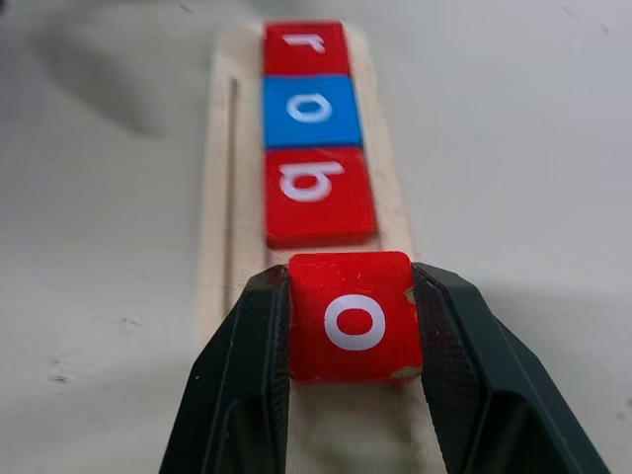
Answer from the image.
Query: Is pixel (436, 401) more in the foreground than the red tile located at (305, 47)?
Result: yes
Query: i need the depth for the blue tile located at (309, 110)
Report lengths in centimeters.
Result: 12.7 cm
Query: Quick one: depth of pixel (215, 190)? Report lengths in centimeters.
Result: 11.9 cm
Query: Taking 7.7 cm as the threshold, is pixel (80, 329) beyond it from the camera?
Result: yes
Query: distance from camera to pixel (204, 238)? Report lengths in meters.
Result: 0.112 m
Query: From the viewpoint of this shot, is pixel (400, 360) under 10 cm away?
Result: yes
